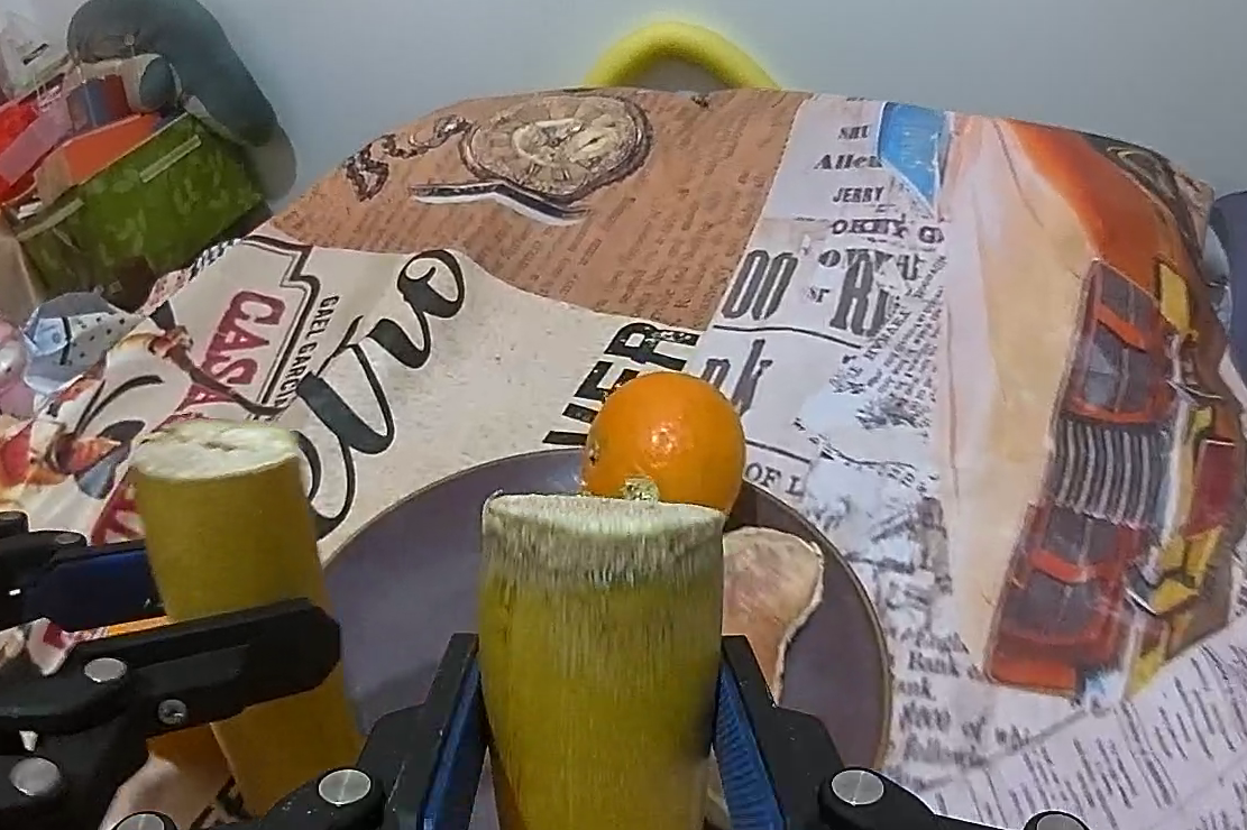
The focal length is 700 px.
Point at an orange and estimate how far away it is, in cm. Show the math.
Location: (671, 431)
Opposite edges: (589, 427), (745, 447)
Size in pixels = √((745 − 589)² + (447 − 427)²) = 157 px
Real size ≈ 5.3 cm
Depth = focal length × real size ÷ size in pixels = 700 × 5.3 ÷ 157 = 23.6 cm
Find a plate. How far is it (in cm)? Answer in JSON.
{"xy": [403, 578], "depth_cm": 24.3}
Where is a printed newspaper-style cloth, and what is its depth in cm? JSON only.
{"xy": [959, 330], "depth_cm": 28.5}
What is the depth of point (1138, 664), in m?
0.17
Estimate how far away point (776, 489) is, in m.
0.27
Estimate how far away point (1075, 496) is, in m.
0.22
